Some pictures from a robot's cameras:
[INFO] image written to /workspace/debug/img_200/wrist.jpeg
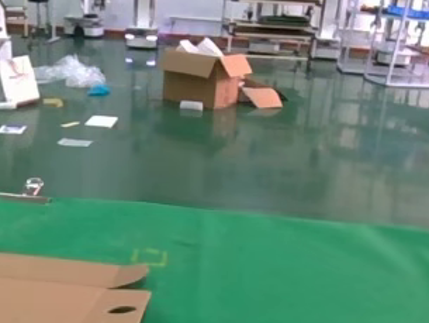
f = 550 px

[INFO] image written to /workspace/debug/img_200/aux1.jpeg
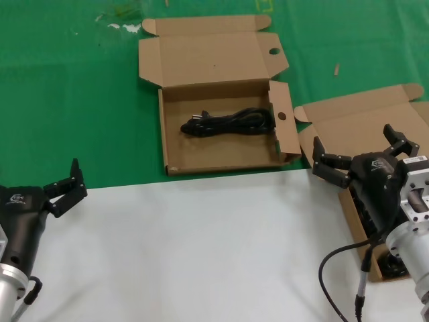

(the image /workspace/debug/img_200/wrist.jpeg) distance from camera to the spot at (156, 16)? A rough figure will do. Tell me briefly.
Around 581 cm.
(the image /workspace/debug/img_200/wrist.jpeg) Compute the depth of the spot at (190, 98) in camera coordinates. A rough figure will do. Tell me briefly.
Depth: 424 cm.
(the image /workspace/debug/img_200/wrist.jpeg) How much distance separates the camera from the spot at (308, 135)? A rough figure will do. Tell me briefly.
379 cm or so.
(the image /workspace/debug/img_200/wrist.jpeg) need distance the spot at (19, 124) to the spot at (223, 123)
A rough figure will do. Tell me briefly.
Best guess: 137 cm.
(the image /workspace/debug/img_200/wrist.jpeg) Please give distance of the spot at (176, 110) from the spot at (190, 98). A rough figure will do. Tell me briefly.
Somewhere around 23 cm.
